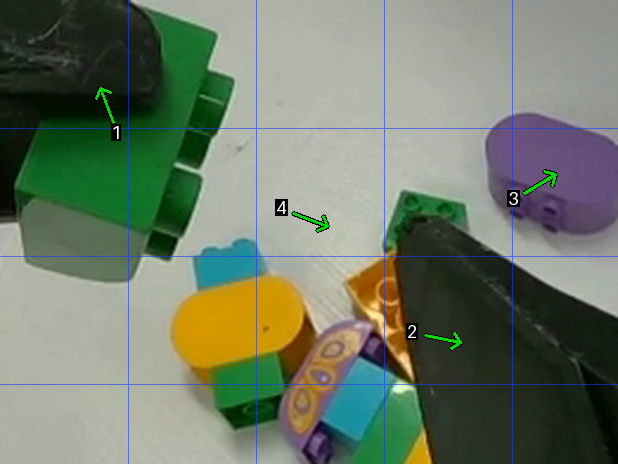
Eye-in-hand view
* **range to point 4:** 48.3 cm.
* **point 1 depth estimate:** 11.9 cm.
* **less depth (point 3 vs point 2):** Point 2.
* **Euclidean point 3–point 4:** 11.3 cm.
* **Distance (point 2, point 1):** 5.5 cm.
